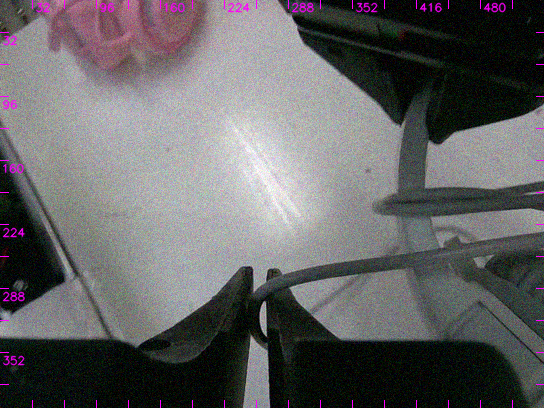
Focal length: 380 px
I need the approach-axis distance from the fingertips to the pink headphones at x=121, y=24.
11.2 in
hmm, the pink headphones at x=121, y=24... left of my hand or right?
left
